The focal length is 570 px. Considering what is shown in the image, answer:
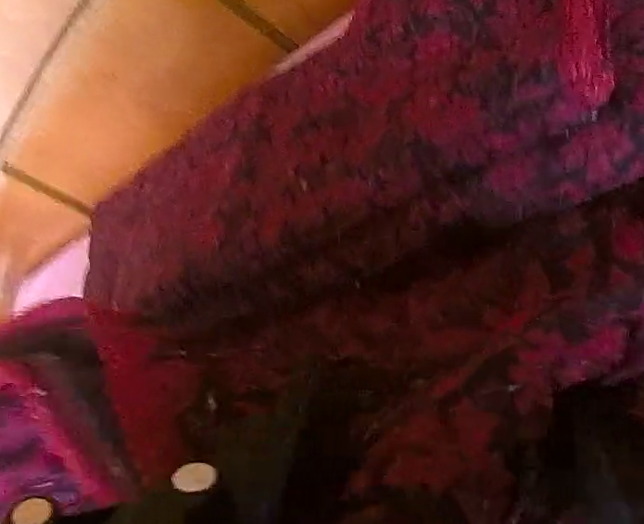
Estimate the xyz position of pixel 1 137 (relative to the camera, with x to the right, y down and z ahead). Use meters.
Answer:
(-0.398, -0.142, 0.608)

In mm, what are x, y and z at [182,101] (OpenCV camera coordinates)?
(-154, -167, 584)

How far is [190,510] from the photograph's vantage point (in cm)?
7.3

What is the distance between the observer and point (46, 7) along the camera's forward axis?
48.7 centimetres

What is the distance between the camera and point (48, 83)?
561 millimetres

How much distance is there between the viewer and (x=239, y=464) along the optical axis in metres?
0.085

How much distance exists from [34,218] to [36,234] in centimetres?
3.4

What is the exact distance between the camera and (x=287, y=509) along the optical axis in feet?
0.266

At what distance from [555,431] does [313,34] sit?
18.99 inches

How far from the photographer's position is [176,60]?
1.783ft

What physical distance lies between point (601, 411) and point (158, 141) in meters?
0.613

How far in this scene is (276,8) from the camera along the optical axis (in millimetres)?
489

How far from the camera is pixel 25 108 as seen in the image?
0.582 metres

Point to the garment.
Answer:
[465,280]
